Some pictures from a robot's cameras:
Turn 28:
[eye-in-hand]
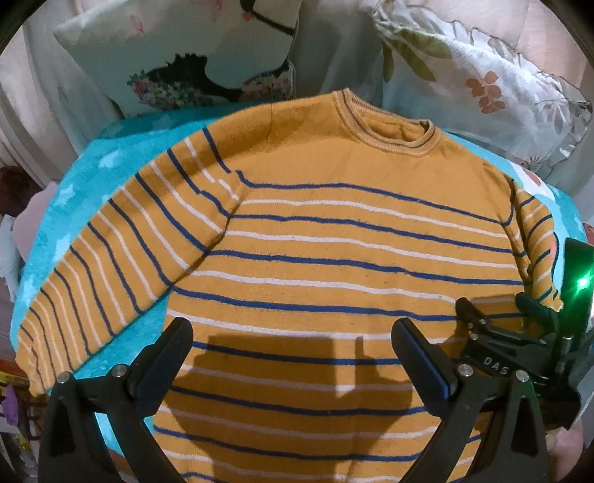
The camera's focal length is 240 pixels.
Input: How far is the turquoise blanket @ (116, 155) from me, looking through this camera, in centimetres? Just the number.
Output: 28.4
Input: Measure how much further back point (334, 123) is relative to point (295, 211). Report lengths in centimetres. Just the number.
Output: 3.7
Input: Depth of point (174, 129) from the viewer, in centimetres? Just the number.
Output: 29.8
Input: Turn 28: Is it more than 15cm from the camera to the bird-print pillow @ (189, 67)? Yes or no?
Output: Yes.
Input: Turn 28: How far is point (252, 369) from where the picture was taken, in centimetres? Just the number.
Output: 15.2
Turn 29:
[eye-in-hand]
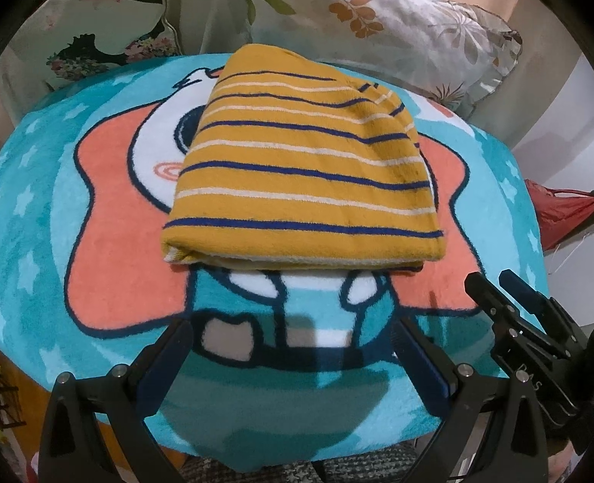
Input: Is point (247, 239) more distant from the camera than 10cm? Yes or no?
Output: Yes.
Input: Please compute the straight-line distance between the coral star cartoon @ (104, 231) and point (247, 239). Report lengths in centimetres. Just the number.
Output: 14.4
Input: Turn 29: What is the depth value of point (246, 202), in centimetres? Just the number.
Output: 14.0
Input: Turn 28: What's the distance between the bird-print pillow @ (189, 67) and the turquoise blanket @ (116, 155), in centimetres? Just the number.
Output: 19.1
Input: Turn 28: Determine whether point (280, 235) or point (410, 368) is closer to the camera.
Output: point (410, 368)
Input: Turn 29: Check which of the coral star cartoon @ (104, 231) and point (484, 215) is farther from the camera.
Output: point (484, 215)
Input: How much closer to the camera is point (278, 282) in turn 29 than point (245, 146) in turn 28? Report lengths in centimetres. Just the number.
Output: 7.2
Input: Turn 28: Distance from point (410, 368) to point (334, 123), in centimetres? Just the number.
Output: 26.3
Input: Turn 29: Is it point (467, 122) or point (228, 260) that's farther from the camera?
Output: point (467, 122)
